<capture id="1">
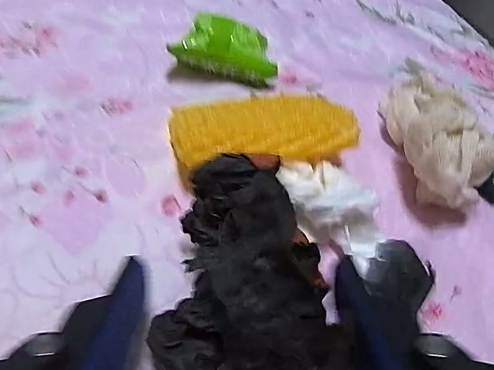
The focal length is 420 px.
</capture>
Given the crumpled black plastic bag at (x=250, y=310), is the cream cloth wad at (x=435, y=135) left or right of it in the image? right
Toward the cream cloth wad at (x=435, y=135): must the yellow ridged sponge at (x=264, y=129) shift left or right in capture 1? right
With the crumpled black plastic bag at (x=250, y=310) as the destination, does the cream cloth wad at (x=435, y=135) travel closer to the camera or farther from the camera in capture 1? closer
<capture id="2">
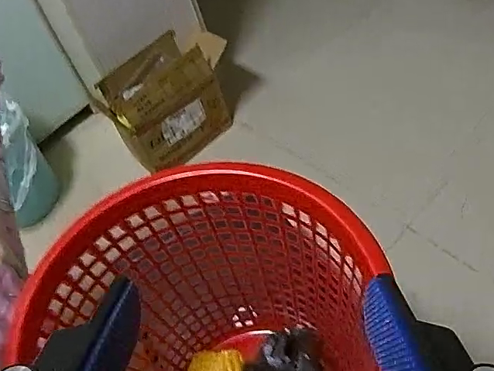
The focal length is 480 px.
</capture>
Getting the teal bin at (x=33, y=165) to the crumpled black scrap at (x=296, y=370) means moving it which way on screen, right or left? right
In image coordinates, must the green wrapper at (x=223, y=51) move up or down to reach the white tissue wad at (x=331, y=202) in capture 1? down
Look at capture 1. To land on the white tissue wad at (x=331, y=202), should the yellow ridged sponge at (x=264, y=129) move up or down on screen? down
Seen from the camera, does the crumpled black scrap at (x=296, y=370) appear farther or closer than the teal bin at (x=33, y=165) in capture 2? closer
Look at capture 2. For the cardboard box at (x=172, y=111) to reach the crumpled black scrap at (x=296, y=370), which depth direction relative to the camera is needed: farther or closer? closer
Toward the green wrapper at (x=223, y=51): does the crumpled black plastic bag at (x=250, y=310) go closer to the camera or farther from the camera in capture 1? farther
